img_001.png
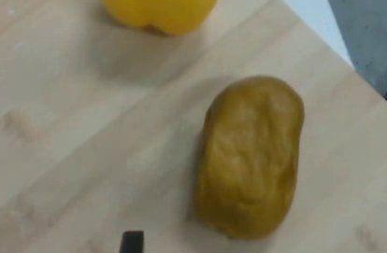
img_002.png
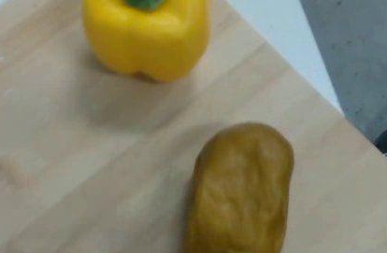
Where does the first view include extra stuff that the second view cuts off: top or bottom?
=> Bottom
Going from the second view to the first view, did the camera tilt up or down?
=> Down
